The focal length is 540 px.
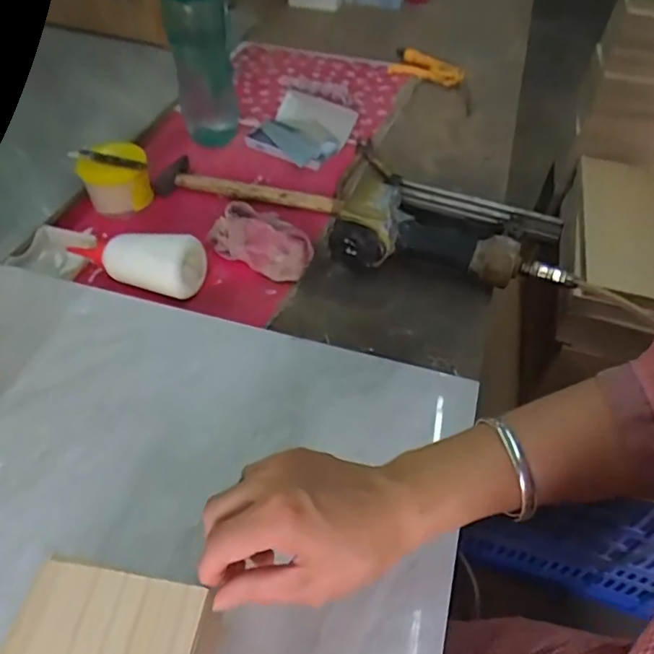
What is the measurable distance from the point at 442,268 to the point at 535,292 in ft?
0.37

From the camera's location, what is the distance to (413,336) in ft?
1.78

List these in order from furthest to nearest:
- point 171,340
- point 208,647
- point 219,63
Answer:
point 219,63
point 171,340
point 208,647

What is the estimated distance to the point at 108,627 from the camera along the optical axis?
0.988 feet

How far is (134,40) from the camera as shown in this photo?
3.180 feet

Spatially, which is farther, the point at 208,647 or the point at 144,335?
the point at 144,335

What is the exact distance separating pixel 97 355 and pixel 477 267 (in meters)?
0.38

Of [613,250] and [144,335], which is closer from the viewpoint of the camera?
[144,335]

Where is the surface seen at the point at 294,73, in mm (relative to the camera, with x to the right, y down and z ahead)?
(-56, -446, 952)

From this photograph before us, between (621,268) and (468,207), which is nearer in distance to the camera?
(468,207)

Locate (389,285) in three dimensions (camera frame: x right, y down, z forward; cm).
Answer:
(6.7, -4.5, 58.3)

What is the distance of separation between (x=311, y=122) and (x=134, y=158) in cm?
27.2

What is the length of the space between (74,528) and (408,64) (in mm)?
896

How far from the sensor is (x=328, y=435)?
0.46 meters

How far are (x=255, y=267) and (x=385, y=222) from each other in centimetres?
15.0

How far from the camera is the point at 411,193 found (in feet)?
2.12

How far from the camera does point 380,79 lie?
928 mm

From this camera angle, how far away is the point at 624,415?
311 millimetres

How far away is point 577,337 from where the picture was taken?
0.66 m

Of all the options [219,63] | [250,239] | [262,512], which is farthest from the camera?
[219,63]

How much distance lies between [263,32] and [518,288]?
1.04m

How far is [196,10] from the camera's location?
674 millimetres

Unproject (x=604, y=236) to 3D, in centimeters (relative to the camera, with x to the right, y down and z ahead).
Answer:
(43.8, -14.3, 85.5)
